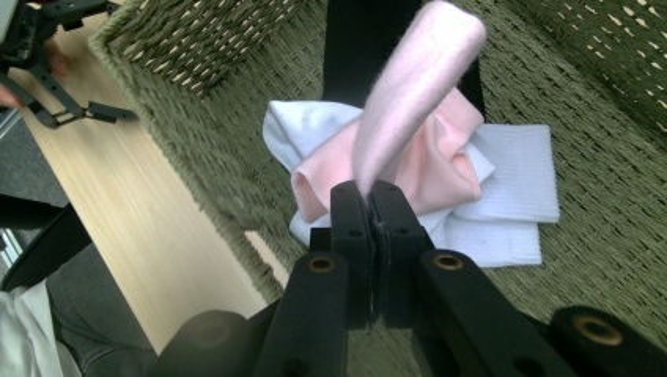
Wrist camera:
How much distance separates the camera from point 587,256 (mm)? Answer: Its depth is about 236 mm.
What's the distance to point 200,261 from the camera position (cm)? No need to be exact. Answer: Around 31 cm.
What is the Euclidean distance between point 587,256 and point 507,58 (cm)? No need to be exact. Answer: Somewhere around 15 cm.
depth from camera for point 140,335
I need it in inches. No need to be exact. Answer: Its depth is about 17 in.
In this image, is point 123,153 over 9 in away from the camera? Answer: Yes
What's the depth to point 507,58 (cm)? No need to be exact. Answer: The camera is 26 cm from point 507,58.
